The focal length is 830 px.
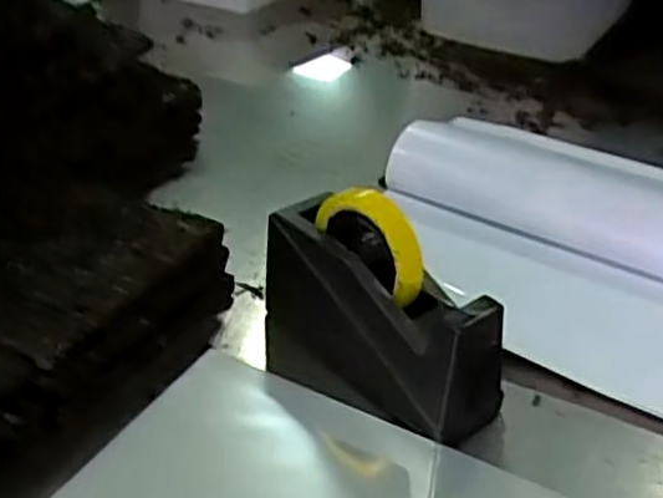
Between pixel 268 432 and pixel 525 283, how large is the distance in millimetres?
298

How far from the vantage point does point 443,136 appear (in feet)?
2.811

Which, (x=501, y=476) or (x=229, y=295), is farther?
(x=229, y=295)

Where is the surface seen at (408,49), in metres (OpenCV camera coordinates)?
(0.116, -0.300, 1.251)

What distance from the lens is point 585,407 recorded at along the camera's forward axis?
0.612 m

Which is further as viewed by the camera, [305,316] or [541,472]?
[305,316]

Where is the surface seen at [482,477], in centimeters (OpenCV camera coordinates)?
(9.9, 15.0, 54.7)

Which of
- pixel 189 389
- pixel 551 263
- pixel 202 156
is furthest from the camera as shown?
pixel 202 156

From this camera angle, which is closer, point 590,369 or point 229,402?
point 229,402

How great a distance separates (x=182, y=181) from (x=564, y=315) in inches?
16.77

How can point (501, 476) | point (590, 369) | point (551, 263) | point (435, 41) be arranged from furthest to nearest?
point (435, 41)
point (551, 263)
point (590, 369)
point (501, 476)

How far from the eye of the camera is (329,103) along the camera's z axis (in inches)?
42.35

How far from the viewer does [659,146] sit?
1.010 m

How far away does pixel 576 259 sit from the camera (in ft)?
2.493

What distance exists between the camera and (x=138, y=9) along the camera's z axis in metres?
1.488

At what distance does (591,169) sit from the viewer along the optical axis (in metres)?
0.834

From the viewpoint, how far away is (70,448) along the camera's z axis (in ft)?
1.891

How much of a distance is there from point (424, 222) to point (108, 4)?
947mm

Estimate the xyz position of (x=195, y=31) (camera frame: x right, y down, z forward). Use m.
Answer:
(-0.209, -0.335, 1.283)

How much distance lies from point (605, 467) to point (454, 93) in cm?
66.2

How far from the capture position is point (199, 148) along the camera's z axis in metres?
0.936

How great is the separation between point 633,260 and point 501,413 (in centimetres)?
23.2

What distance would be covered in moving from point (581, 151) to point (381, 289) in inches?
15.06
